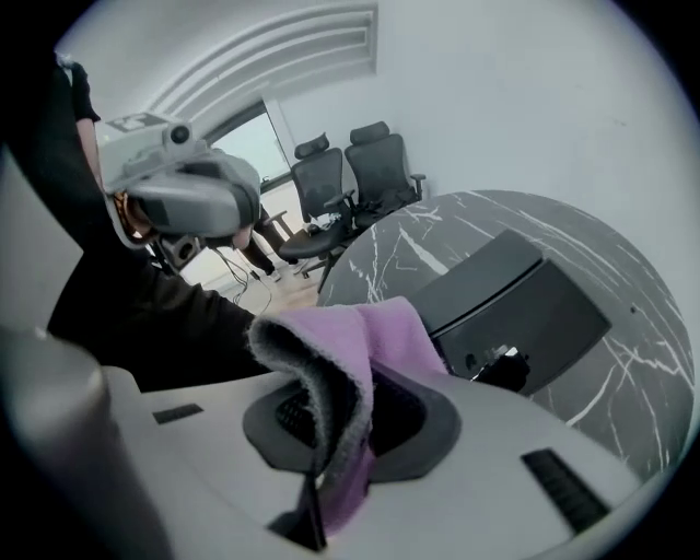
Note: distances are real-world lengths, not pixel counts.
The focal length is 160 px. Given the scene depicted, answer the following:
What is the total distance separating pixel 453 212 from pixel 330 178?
1.125 meters

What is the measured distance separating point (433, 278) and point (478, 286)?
4.94 inches

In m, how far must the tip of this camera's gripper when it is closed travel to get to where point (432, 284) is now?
0.102

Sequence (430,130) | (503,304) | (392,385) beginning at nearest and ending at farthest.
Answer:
1. (392,385)
2. (503,304)
3. (430,130)

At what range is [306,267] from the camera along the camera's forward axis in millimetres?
1546

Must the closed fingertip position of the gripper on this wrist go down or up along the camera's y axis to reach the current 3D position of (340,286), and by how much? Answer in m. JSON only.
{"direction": "up", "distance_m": 0.038}

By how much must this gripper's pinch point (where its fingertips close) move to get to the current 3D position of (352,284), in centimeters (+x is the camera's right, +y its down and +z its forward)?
(0.4, -4.0, 17.6)

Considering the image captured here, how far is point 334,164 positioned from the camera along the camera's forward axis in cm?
114.0

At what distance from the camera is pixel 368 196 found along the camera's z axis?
1.367 metres

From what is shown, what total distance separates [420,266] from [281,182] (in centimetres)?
191.2

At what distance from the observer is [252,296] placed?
5.521ft

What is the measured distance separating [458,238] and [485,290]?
8.74 inches

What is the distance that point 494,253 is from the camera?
0.117 meters

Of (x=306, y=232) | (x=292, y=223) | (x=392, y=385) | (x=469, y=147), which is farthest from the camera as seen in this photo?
(x=292, y=223)

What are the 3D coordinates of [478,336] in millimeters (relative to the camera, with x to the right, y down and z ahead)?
(89, 42, 99)

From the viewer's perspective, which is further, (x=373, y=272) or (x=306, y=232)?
(x=306, y=232)

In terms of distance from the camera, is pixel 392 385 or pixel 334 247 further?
pixel 334 247

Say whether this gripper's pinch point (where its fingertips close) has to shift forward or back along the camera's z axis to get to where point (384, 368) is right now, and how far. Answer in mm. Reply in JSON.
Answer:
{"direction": "back", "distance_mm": 21}

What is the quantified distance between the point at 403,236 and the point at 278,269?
1.870m

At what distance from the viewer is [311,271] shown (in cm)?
164.8

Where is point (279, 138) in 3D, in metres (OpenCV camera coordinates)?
(-0.686, -1.275, 1.173)

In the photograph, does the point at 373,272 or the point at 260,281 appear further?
the point at 260,281

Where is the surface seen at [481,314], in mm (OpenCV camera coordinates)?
(95, 28, 104)

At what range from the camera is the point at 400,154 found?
46.08 inches

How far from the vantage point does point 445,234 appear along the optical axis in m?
0.309

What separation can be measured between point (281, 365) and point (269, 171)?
2245 millimetres

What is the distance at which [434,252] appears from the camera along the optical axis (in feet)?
0.923
